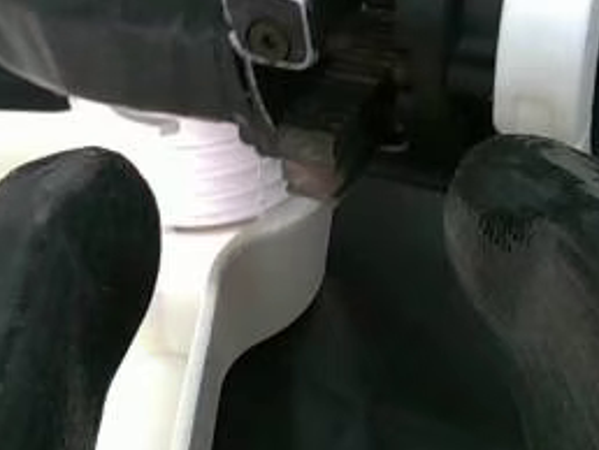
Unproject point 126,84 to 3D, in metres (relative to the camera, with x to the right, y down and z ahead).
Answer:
(-0.025, -0.020, 0.136)

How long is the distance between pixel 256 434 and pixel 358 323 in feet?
0.117

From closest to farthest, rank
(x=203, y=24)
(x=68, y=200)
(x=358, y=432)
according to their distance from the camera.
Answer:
(x=68, y=200) → (x=203, y=24) → (x=358, y=432)

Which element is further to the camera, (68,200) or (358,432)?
(358,432)

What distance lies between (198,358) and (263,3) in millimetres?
83

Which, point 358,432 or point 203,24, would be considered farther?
point 358,432

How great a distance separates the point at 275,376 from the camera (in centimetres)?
20.6

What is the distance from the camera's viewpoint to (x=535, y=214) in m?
0.085

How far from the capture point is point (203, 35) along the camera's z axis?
122 mm

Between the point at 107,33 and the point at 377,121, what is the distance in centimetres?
4.0

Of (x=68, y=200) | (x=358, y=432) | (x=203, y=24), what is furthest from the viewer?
(x=358, y=432)

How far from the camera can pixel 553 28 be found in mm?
108

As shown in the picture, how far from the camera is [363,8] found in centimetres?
12.3

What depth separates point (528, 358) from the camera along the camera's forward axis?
0.087 metres

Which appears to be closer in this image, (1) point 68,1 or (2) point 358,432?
(1) point 68,1

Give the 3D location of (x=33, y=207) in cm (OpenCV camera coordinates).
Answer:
(-2.3, -0.2, 8.1)

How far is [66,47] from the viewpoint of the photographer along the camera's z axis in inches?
5.42

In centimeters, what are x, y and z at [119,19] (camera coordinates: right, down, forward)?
(-2.5, -2.9, 12.9)

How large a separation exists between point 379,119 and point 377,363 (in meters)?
0.093

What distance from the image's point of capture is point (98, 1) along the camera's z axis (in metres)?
0.132

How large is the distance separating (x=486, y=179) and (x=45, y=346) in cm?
4.9

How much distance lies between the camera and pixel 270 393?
203 millimetres
